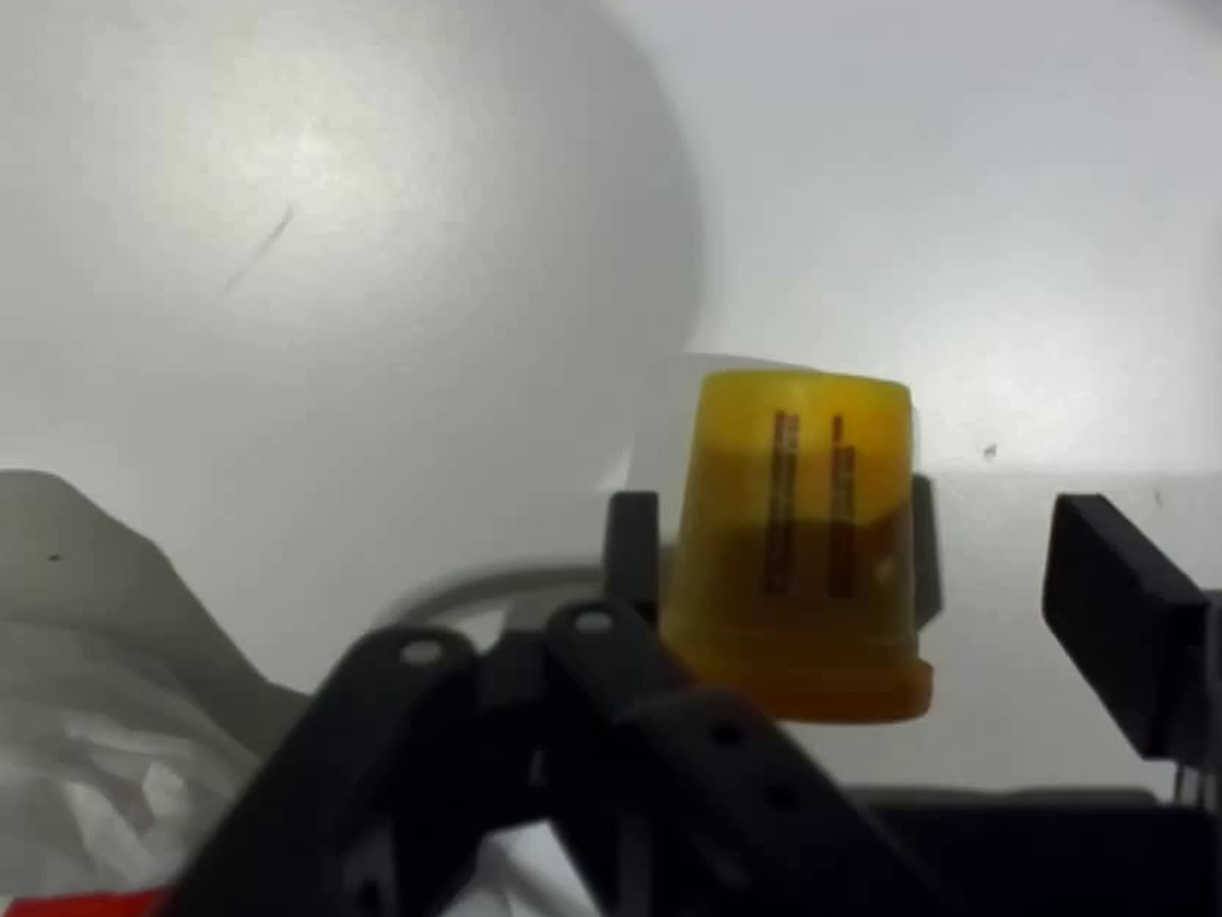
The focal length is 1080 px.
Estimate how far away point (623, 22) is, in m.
0.208
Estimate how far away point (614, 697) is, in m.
0.107
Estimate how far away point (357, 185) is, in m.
0.208
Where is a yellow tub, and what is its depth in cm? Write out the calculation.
Position in the image: (799, 532)
Endpoints: (796, 371), (796, 720)
Span in pixels = 720 - 371 = 349 px
True span ≈ 5.6 cm
Depth = focal length × true span / span in pixels = 1080 × 5.6 / 349 = 17.3 cm
